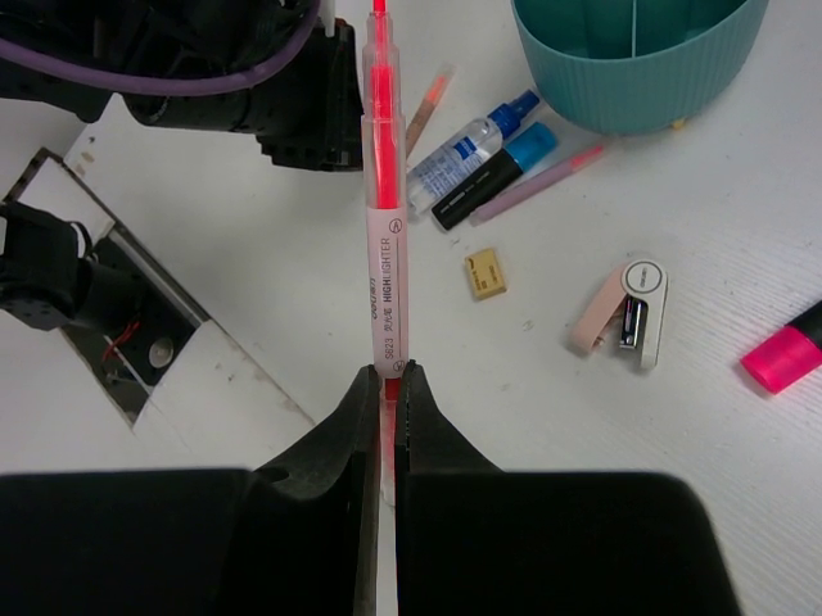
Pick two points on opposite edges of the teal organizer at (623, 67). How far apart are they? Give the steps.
True size ≈ 12.6 cm
Opposite edges: (529, 67), (740, 67)
Size in pixels = 740 − 529 = 211 px
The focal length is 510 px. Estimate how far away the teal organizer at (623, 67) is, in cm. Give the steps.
Depth = focal length × true size / size in pixels = 510 × 12.6 / 211 = 30.5 cm
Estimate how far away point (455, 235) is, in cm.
39.7
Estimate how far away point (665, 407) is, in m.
0.310
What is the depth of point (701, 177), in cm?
33.7
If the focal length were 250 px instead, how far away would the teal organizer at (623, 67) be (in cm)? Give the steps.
Depth = focal length × true size / size in pixels = 250 × 12.6 / 211 = 14.9 cm
